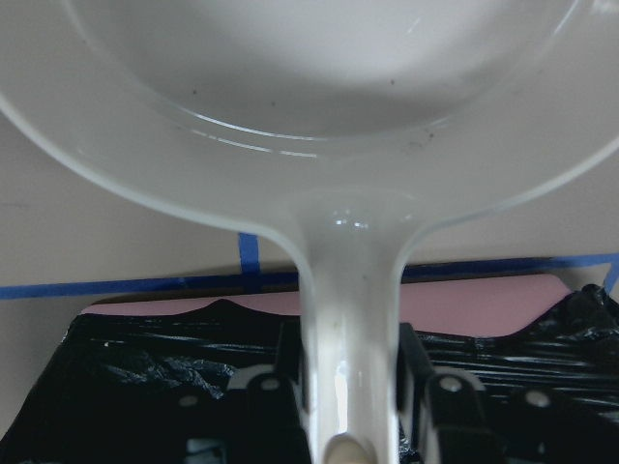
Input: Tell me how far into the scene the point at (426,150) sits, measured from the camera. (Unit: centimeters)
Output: 17.6 centimeters
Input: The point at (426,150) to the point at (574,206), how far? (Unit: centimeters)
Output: 13.8 centimeters
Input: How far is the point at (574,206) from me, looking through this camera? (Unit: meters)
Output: 0.262 meters
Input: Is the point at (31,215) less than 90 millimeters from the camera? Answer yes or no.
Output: no
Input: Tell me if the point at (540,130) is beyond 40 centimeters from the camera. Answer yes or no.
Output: no
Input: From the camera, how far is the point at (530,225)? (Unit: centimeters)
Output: 26.6 centimeters
